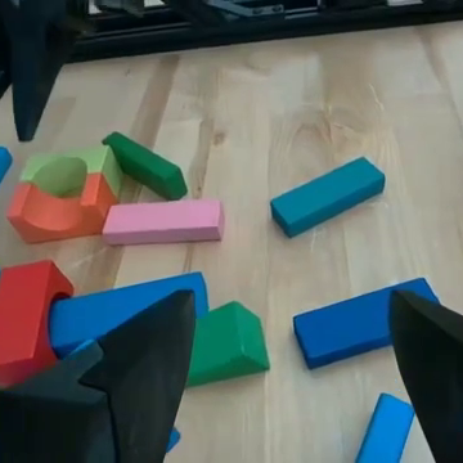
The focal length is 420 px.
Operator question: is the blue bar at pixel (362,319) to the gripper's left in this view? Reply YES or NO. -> NO
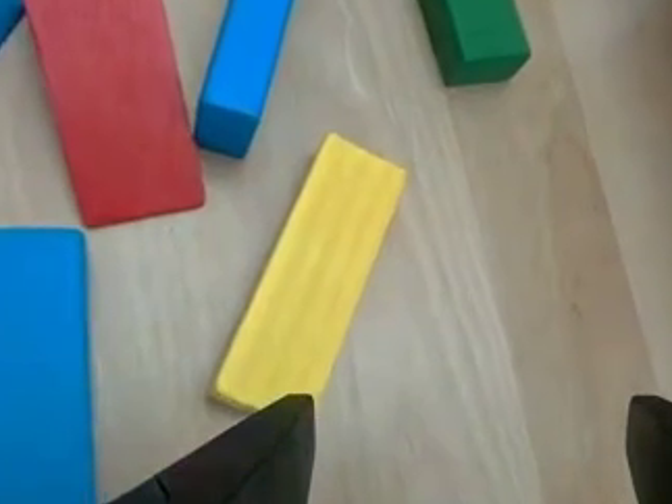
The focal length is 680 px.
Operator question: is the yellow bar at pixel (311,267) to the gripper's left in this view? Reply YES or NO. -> YES
